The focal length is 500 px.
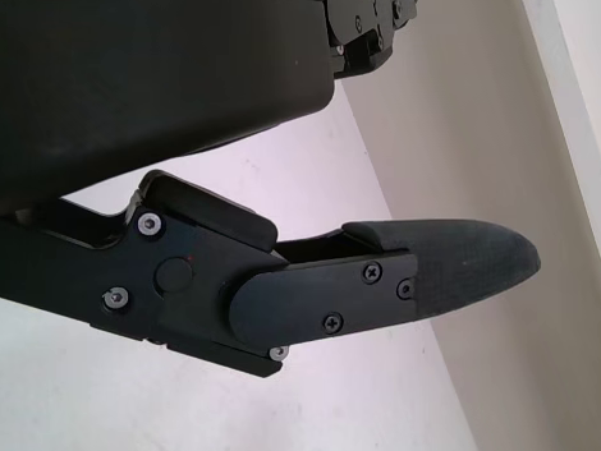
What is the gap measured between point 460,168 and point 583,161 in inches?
3.91

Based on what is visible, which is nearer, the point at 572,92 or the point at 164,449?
the point at 164,449

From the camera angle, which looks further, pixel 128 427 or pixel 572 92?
pixel 572 92

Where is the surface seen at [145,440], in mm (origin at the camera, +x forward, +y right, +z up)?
(199, -62, -85)

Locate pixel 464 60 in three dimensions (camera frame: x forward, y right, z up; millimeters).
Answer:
(388, 128, 128)

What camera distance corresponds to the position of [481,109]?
0.396 meters

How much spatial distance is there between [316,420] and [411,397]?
14.1cm

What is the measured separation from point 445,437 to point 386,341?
0.120 m

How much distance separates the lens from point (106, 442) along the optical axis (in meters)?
0.185

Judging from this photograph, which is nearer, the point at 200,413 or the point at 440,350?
the point at 200,413

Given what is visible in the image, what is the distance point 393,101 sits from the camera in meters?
0.434

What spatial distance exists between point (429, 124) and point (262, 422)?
0.281 m

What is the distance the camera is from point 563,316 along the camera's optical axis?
0.420m

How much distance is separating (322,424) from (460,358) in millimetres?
235

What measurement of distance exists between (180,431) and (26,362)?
0.075 meters

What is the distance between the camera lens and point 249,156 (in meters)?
0.313

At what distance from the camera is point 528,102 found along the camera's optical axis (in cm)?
37.3

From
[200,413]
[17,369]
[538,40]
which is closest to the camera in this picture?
[17,369]

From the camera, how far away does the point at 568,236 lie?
39.3 cm

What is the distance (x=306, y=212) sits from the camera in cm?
35.3

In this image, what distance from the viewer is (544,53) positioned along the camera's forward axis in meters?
0.334

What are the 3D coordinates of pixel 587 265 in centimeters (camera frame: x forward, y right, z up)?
(39.1, 22.2, -3.1)

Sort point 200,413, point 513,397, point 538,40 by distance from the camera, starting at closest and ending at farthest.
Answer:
1. point 200,413
2. point 538,40
3. point 513,397
